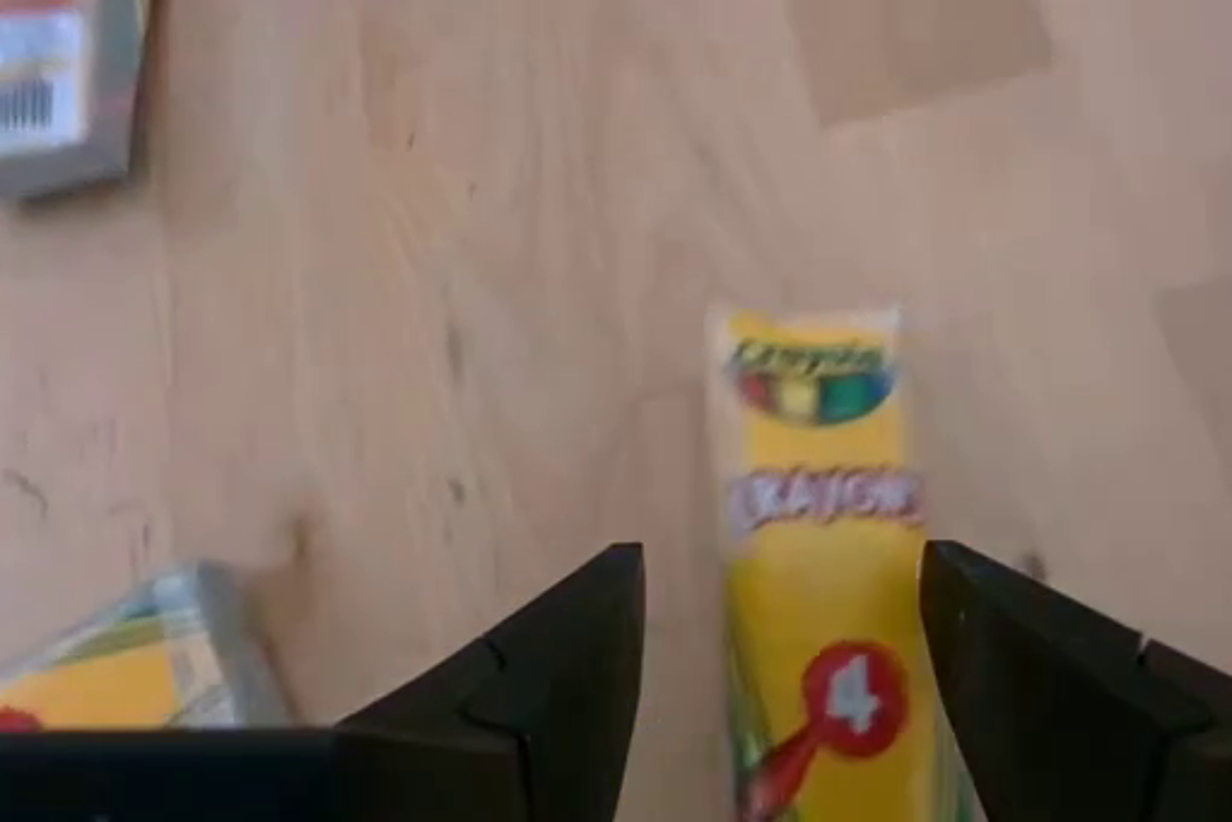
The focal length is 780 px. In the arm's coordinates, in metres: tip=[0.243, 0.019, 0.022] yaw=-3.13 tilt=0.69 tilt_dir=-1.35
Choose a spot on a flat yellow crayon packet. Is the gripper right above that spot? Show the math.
Flat yellow crayon packet: at (830, 555)
Where the gripper would land: (788, 573)
Error right in the image ≈ 0.006 m
Error up in the image ≈ 0.003 m
Image right, in the arm's axes = (cos(yaw), sin(yaw)) = (cos(-3.13), sin(-3.13)) = (-1.000, -0.012)
Image up, in the arm's axes = (-sin(yaw), cos(yaw)) = (0.012, -1.000)
Move = error right × image right + error up × image up = 0.006 × (-1.000, -0.012) + 0.003 × (0.012, -1.000) = (-0.006, -0.003) m
Goal = tip + move = (0.243, 0.019) + (-0.006, -0.003) = (0.237, 0.016) m
Length of the move = √((-0.006)² + (-0.003)²) = 0.007 m
Lined up (within 0.02 m)? 0.007 < 0.02, so yes
